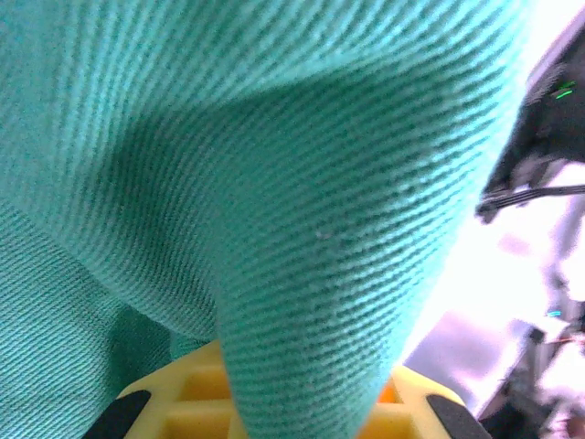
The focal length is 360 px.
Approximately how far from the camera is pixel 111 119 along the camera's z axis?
6.3 cm

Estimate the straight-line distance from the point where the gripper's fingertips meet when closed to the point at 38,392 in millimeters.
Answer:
77

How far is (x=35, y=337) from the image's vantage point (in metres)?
0.103

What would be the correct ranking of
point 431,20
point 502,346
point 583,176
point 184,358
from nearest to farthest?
point 431,20
point 184,358
point 583,176
point 502,346

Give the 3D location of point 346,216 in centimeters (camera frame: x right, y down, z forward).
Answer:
(0.9, -0.1, 5.2)

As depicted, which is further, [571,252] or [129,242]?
[571,252]

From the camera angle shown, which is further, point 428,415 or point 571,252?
point 571,252

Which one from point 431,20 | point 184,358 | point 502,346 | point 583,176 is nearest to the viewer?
point 431,20

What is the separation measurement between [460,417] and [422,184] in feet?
0.124

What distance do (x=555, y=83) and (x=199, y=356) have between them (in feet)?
1.100

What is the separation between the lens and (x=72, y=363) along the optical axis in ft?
0.354

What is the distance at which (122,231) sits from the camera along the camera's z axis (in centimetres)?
7.5

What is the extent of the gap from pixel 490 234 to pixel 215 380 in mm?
357

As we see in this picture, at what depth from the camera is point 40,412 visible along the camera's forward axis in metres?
0.106

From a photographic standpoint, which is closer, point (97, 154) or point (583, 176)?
point (97, 154)

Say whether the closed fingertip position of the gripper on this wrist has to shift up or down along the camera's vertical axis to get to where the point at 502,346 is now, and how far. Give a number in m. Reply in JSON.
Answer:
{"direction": "down", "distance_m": 0.161}

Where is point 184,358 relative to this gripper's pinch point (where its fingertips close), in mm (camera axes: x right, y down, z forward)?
(-23, -5, -18)

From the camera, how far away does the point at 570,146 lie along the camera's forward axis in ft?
0.887

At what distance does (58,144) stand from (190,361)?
49 mm

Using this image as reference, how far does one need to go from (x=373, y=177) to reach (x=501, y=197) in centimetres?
31.2

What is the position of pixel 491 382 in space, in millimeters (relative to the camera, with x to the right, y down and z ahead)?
(359, 280, 623)

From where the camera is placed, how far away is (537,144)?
29.1 centimetres

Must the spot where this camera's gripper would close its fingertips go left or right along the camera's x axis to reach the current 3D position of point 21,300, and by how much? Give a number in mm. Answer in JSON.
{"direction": "left", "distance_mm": 75}

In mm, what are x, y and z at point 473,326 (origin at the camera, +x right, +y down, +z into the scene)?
(231, 127, 439)

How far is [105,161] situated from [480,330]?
0.511 meters

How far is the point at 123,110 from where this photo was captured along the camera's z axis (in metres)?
0.062

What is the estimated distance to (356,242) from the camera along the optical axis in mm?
52
